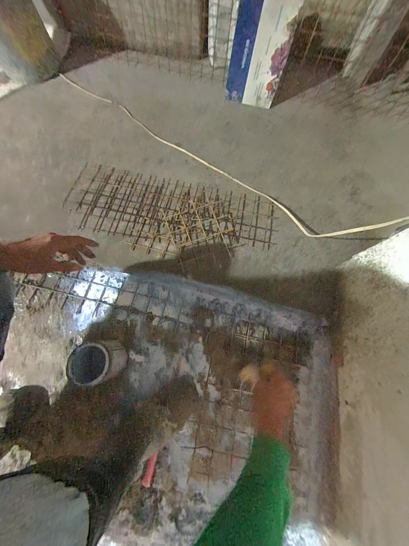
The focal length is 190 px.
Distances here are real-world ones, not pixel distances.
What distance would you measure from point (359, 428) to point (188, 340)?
467mm

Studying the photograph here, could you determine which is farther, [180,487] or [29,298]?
[29,298]

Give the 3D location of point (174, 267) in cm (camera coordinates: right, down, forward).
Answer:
(-9.9, -1.7, 63.7)

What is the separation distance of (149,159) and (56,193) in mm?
501

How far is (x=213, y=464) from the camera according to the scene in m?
0.503

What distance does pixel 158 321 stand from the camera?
2.034ft

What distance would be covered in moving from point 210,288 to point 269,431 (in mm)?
426

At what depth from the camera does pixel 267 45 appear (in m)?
0.755

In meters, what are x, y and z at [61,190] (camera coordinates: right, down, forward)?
(-0.679, -0.392, 0.907)

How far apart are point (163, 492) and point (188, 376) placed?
0.278 metres

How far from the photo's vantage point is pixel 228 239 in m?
0.664

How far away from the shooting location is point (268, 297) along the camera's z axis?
62.5 cm

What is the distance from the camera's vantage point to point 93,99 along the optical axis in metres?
0.867

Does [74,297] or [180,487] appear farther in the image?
[74,297]

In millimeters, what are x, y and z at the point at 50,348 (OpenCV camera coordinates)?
(-478, 235, 590)

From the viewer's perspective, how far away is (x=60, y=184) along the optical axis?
910mm

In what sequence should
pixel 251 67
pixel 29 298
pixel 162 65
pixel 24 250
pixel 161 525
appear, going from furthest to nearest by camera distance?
pixel 162 65
pixel 251 67
pixel 29 298
pixel 161 525
pixel 24 250

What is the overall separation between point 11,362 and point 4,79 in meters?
1.248

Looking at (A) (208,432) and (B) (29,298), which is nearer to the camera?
(A) (208,432)

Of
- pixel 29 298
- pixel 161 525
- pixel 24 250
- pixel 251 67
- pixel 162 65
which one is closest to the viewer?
pixel 24 250

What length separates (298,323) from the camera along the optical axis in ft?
1.981

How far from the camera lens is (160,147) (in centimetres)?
78.9

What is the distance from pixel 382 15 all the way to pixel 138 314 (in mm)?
1522
